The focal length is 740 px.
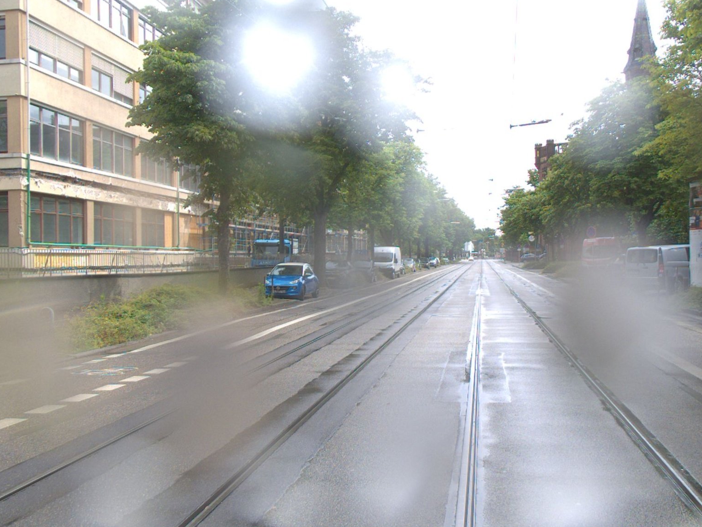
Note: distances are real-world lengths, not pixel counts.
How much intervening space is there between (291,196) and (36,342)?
73.1 ft

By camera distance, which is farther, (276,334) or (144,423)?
(276,334)

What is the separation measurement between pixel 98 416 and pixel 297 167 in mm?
25849

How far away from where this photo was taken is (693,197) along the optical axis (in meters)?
26.4

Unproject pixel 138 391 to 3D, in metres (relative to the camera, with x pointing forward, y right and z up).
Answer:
(9.07, -2.59, -1.49)

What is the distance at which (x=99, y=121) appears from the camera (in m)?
41.5

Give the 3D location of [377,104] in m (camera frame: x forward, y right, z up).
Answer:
(34.40, 1.24, 7.04)

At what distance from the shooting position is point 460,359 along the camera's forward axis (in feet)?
36.9

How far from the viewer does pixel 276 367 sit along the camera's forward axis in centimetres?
1054

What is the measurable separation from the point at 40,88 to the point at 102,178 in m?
6.87

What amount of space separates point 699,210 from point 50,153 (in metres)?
35.6

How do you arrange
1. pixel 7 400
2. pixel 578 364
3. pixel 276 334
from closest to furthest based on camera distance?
1. pixel 7 400
2. pixel 578 364
3. pixel 276 334

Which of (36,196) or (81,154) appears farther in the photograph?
(81,154)

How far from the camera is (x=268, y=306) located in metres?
25.3

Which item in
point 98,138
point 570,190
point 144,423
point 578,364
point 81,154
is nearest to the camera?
point 144,423

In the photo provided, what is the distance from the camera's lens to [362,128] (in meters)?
33.3

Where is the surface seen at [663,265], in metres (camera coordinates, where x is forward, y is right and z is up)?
(27.92, 11.77, -0.07)

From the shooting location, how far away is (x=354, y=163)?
3388cm

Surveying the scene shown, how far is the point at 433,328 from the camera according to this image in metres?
15.9

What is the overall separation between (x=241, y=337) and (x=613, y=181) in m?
28.0

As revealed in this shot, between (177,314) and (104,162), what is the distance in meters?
28.5

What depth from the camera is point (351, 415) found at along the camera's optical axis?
23.8 feet

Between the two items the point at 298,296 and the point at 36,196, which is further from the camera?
the point at 36,196
